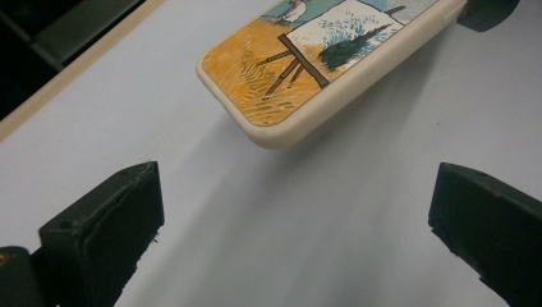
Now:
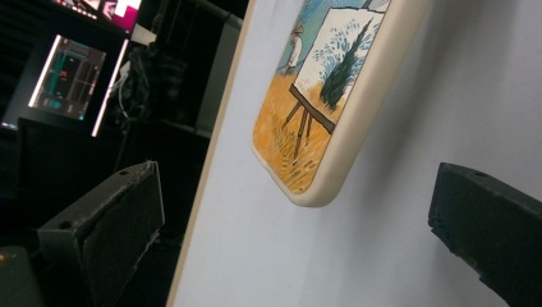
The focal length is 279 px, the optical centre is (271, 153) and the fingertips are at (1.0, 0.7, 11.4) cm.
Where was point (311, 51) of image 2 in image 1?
[317, 18]
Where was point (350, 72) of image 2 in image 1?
[359, 50]
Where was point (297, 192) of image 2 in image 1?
[259, 124]
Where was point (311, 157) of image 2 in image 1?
[290, 99]
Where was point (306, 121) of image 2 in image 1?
[295, 69]
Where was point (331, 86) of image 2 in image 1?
[335, 52]
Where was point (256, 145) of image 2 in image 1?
[206, 68]
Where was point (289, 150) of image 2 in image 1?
[262, 85]
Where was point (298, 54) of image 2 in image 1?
[299, 14]
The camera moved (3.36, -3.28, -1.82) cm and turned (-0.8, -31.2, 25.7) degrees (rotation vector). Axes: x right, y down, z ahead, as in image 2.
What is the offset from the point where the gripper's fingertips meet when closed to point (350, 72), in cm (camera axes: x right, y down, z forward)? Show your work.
Match in image 1: (359, 50)
Lens distortion: small
Corrected for the turn = (359, 50) rotated by (0.8, 31.2, -25.7) degrees = (492, -71)
Shift in y = -71 - 72 = -143 px
Pixels from centre = -71 - 153 = -224 px
Depth = (focal length * move down - pixels from centre * move ahead) / shift = (279 * (-3.28) - (-224) * (-1.82)) / (-143) = (-915.12 - 407.68) / (-143) = -1322.8 / (-143) = 9.3 cm
Right of the camera = (x - centre x) * depth / focal length = (350 - 271) * 9.3 / 279 = 2.6 cm
Down from the camera = (y - centre y) * depth / focal length = (72 - 153) * 9.3 / 279 = -2.7 cm
Offset = (right, down, depth) - fingertips = (2.6, -2.7, 9.3) - (1.0, 0.7, 11.4) = (1.6, -3.4, -2.1) cm
Between the fingers? no
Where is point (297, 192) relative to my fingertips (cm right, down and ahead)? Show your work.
Match in image 1: (259, 124)
Lens distortion: small
Corrected for the turn = (259, 124) rotated by (0.8, 31.2, -25.7) degrees = (403, 88)
Shift in x = 403 - 297 = 106 px
Pixels from centre = 403 - 271 = 132 px
Depth = (focal length * move right - pixels from centre * move ahead) / shift = (279 * 3.36 - 132 * (-1.82)) / 106 = (937.44 - (-240.24)) / 106 = 1177.68 / 106 = 11.1 cm
Right of the camera = (x - centre x) * depth / focal length = (297 - 271) * 11.1 / 279 = 1.0 cm
Down from the camera = (y - centre y) * depth / focal length = (192 - 153) * 11.1 / 279 = 1.6 cm
Offset = (right, down, depth) - fingertips = (1.0, 1.6, 11.1) - (1.0, 0.7, 11.4) = (0.0, 0.9, -0.3) cm
Between the fingers? yes
